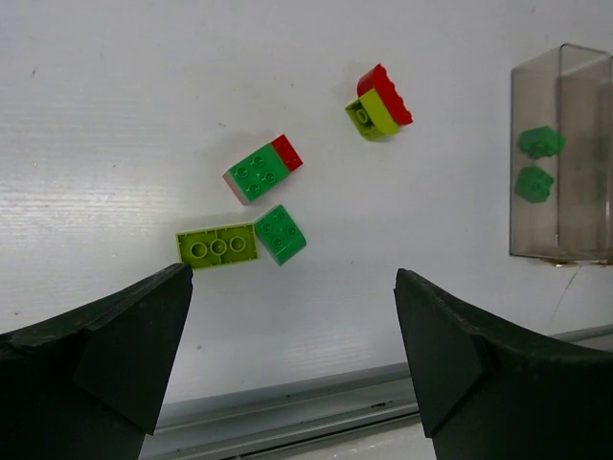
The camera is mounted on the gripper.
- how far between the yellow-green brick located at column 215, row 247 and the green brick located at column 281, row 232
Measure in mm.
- My estimate is 57 mm.
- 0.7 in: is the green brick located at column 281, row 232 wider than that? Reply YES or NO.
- YES
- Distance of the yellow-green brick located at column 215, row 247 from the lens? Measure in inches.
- Approximately 12.5 in.
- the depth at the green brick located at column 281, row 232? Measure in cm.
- Roughly 32.8 cm.
